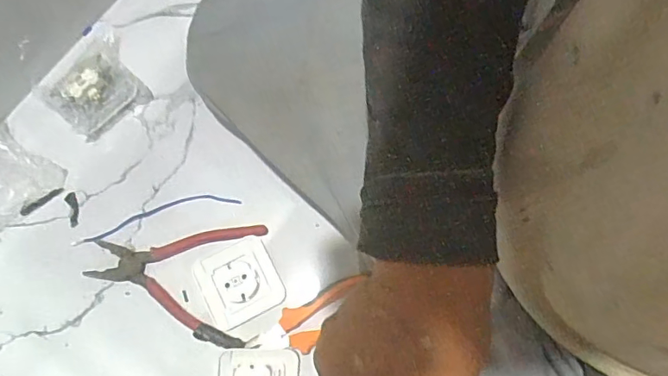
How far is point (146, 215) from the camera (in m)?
0.549
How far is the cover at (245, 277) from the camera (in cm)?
52.3
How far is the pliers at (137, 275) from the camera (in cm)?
53.0
